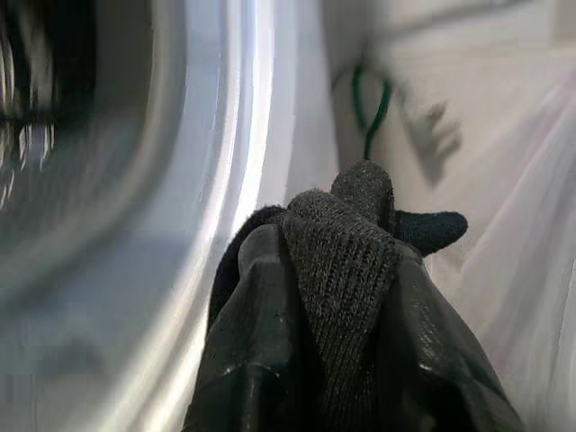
Pixel (346, 171) or pixel (220, 184), which one's closer? pixel (346, 171)
How far is pixel (267, 344) from where the picture was taken in centimetres? Leave out the unit. 5.7
Depth ordering question: pixel (381, 211) in front of pixel (399, 276) relative to the camera? True or false? false
